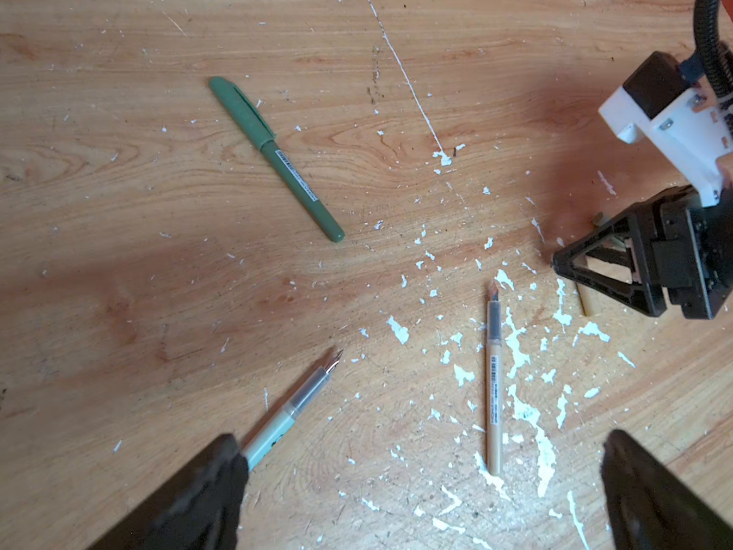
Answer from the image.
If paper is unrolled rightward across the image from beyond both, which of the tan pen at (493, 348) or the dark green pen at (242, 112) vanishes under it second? The tan pen.
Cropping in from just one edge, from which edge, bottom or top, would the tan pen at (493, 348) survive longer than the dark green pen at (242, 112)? Top.
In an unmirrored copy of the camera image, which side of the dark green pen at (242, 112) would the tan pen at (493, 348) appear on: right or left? Right.
